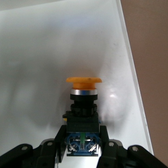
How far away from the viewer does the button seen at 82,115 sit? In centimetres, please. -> around 13.8 centimetres
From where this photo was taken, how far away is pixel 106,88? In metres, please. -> around 0.164 metres
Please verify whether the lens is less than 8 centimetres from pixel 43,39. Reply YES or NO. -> NO
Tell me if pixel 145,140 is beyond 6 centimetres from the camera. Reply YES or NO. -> YES
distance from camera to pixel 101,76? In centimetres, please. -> around 16.5 centimetres
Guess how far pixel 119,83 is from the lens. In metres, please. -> around 0.163 metres
